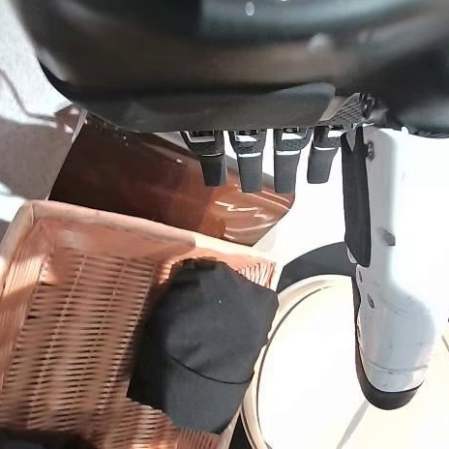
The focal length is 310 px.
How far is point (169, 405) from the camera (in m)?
0.258
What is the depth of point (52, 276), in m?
0.243
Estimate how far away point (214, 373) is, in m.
0.259
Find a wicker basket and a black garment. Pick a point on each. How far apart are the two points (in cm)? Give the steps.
Wicker basket: at (78, 274), depth ≈ 25.3 cm
Black garment: at (203, 338), depth ≈ 26.0 cm
Difference across the image ≈ 11.3 cm
Depth difference = 26.0 − 25.3 = 0.7 cm
Straight-line distance = √(difference across the image² + depth difference²) = √(11.3² + 0.7²) = 11.3 cm
